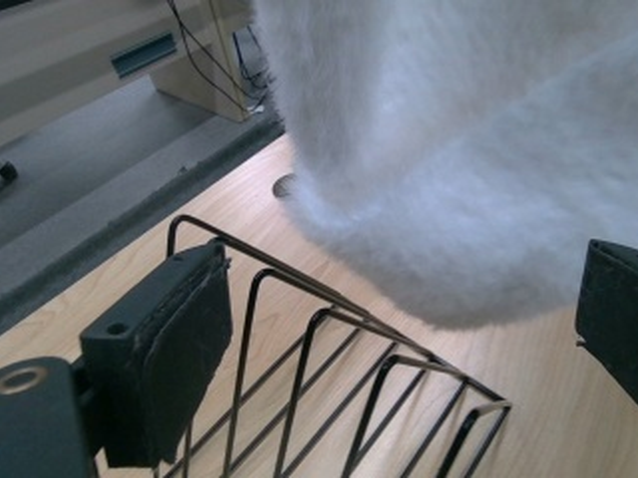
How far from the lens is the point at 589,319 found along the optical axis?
8.9 cm

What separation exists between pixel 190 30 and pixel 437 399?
1.425m

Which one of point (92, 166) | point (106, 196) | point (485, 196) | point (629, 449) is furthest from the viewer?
point (92, 166)

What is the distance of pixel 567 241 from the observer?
131mm

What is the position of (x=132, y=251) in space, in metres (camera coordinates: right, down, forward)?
(-0.188, 0.013, 0.457)

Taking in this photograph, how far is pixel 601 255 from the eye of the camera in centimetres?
8.4

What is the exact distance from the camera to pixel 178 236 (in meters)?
0.465

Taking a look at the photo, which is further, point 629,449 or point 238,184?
point 238,184

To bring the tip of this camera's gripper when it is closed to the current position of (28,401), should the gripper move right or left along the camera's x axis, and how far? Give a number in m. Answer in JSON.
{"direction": "left", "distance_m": 0.057}

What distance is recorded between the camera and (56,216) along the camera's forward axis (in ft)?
4.800

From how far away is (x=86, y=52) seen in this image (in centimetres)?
122.7

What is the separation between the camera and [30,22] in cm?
110.7

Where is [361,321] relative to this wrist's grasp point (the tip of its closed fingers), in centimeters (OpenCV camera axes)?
(1.6, 5.9, 23.7)

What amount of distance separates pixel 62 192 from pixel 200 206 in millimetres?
1289

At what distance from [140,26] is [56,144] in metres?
0.723

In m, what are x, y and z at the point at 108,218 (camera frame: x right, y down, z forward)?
(-0.660, -0.066, 1.427)

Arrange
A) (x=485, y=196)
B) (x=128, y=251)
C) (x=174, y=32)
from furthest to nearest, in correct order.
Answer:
(x=174, y=32) → (x=128, y=251) → (x=485, y=196)

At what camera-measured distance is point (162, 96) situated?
193.0cm

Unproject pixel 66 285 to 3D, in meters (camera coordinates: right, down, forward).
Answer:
(-0.693, 0.130, 1.257)

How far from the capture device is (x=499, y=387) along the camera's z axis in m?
0.306

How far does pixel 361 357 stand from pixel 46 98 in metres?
1.244

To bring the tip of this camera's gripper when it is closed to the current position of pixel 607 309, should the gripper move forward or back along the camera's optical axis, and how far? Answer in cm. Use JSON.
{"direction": "back", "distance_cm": 2.9}

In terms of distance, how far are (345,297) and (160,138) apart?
1.527 m

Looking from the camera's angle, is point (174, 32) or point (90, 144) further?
point (90, 144)

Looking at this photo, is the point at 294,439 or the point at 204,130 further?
the point at 204,130

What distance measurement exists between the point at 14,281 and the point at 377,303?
128.6 centimetres

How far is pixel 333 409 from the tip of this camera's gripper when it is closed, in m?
0.234
